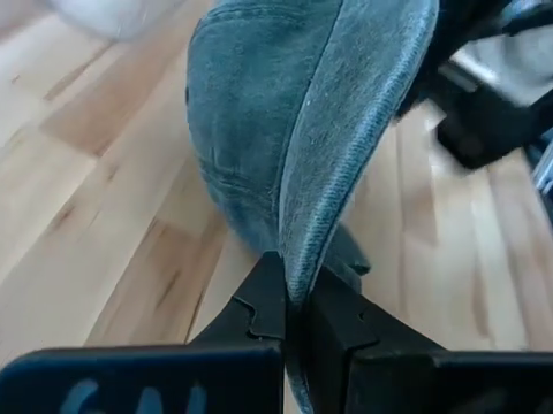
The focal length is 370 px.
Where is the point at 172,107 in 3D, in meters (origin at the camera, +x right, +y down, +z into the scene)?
(-0.080, -0.076, 0.283)

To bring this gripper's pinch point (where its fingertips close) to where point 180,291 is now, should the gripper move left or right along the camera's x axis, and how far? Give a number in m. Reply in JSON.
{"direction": "left", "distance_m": 0.061}

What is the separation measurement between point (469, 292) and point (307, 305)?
0.964ft

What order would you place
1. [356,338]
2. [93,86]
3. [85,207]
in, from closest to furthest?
[356,338], [85,207], [93,86]

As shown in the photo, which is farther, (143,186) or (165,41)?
(165,41)

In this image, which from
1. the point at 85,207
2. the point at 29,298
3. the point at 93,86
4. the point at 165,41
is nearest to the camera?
the point at 29,298

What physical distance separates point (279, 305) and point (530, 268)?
0.42 metres

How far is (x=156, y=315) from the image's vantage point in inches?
7.59

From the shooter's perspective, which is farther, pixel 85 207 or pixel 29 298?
pixel 85 207

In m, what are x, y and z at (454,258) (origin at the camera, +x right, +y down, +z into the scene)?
(0.161, 0.047, 0.342)

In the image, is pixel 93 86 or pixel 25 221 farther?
pixel 93 86

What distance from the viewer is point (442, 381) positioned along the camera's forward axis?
0.04m

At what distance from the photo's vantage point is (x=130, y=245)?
0.681ft

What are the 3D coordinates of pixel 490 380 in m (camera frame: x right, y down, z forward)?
(0.021, 0.017, 0.036)

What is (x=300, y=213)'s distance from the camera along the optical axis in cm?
9.7

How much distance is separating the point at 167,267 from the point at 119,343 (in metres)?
0.05

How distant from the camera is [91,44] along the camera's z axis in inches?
11.09

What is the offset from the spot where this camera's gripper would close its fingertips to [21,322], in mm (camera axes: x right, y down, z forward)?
(-123, 33, 54)

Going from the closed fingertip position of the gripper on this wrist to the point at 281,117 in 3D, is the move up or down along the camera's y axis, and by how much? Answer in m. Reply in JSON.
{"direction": "up", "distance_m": 0.056}

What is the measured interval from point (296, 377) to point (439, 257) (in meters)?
0.28

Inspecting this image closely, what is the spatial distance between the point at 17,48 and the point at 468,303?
0.39 metres

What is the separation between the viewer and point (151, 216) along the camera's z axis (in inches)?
8.80

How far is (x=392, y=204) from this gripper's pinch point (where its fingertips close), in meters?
0.26

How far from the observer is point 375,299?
0.27 metres

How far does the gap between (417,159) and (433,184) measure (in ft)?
0.11

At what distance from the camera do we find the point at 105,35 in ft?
0.97

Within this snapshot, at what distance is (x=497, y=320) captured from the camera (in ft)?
1.05
